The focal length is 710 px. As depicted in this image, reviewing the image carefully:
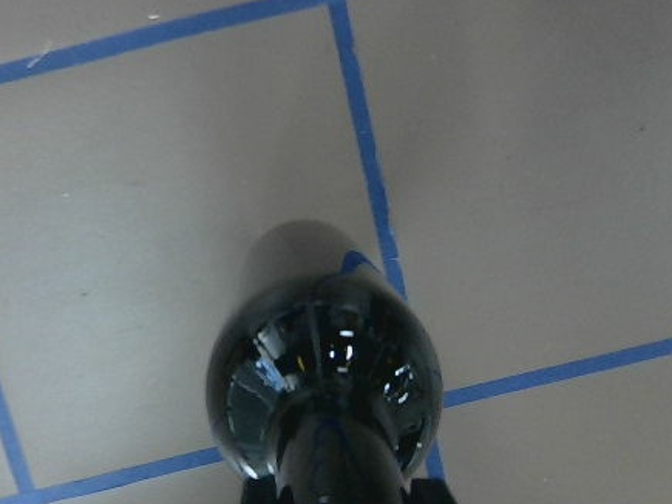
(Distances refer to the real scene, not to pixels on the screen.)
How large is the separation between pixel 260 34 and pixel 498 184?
0.157 m

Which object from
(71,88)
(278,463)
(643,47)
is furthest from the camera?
(643,47)

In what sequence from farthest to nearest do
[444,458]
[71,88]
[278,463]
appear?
[444,458]
[71,88]
[278,463]

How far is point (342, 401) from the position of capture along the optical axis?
19.2 centimetres

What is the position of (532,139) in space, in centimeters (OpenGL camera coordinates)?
(11.0, 6.3, -41.0)

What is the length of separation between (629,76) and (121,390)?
33.9 cm

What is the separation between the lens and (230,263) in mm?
405

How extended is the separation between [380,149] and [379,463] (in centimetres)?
26.5

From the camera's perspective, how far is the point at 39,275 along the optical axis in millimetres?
395

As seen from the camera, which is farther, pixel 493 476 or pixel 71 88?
pixel 493 476

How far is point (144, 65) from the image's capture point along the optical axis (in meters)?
0.381

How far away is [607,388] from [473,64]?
0.210 metres

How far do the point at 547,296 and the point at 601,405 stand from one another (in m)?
0.079

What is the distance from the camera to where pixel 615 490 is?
455mm

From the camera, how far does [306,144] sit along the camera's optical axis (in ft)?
1.304

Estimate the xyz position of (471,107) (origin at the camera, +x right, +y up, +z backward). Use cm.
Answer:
(7.5, 8.0, -40.3)

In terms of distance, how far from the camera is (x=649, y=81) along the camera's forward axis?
411 mm

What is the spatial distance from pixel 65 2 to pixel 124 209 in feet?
0.371

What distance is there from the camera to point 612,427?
447mm

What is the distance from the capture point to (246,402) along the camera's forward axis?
203mm

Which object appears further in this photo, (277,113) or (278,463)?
(277,113)

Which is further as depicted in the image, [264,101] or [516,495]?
[516,495]

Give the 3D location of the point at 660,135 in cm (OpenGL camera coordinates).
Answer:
(18.3, 6.6, -41.7)
